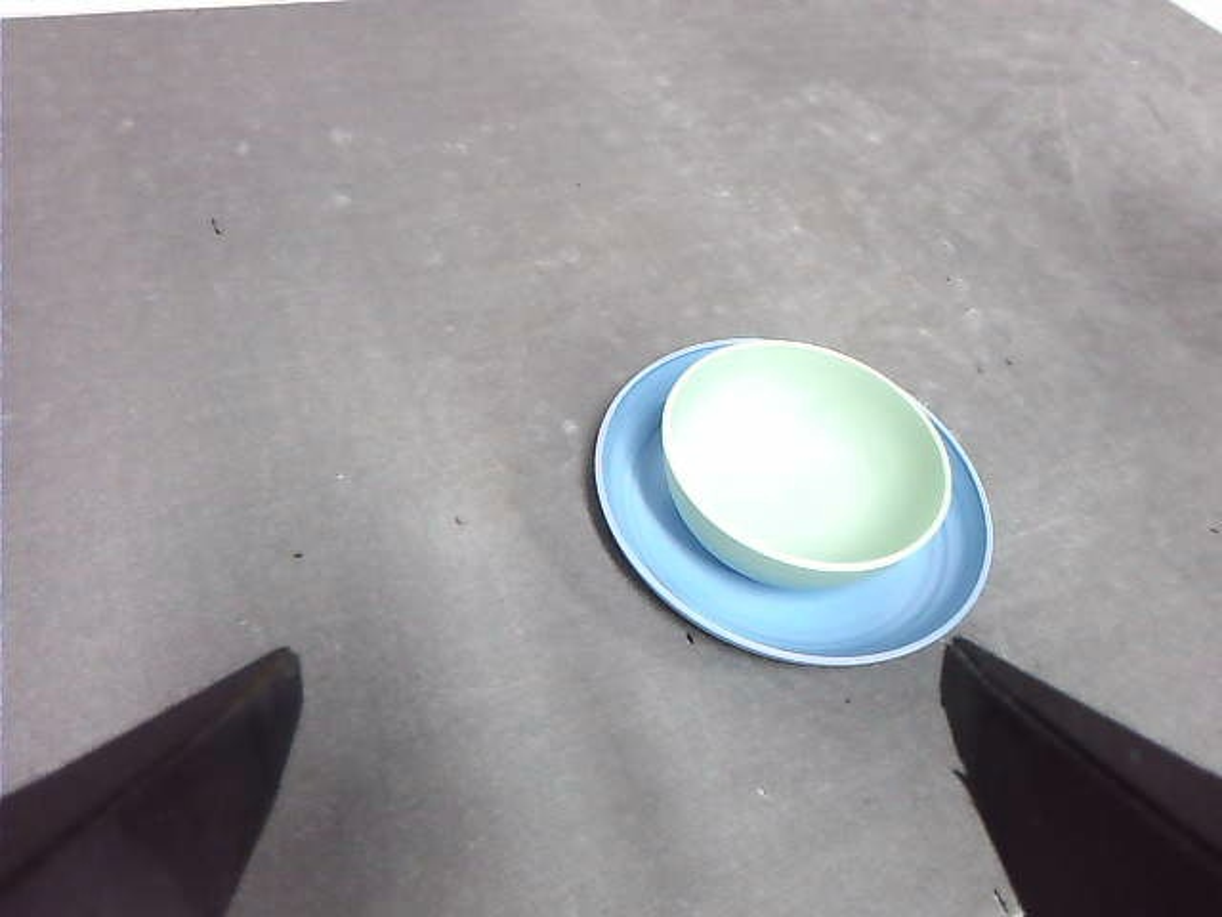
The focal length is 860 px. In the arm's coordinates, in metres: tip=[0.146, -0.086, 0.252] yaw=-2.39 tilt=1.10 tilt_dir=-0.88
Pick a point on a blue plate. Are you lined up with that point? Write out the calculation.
Blue plate: at (875, 619)
Spot straight below the gripper: below the image
Error right in the image ≈ 0.143 m
Error up in the image ≈ 0.159 m
Image right, in the arm's axes = (cos(yaw), sin(yaw)) = (cos(-2.39), sin(-2.39)) = (-0.731, -0.683)
Image up, in the arm's axes = (-sin(yaw), cos(yaw)) = (0.683, -0.731)
Move = error right · image right + error up · image up = 0.143 · (-0.731, -0.683) + 0.159 · (0.683, -0.731) = (0.004, -0.214) m
Target = tip + move = (0.146, -0.086) + (0.004, -0.214) = (0.150, -0.300) m
Length of the move = √(0.004² + (-0.214)²) = 0.214 m
Lined up (within 0.02 m)? 0.214 ≥ 0.02, so no
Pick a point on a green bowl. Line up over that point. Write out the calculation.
Green bowl: at (808, 469)
Spot straight below the gripper: below the image
Error right in the image ≈ 0.123 m
Error up in the image ≈ 0.247 m
Image right, in the arm's axes = (cos(yaw), sin(yaw)) = (cos(-2.39), sin(-2.39)) = (-0.731, -0.683)
Image up, in the arm's axes = (-sin(yaw), cos(yaw)) = (0.683, -0.731)
Move = error right · image right + error up · image up = 0.123 · (-0.731, -0.683) + 0.247 · (0.683, -0.731) = (0.079, -0.265) m
Target = tip + move = (0.146, -0.086) + (0.079, -0.265) = (0.225, -0.351) m
Length of the move = √(0.079² + (-0.265)²) = 0.277 m
Lined up to begin with (within 0.02 m)? 0.277 ≥ 0.02, so no
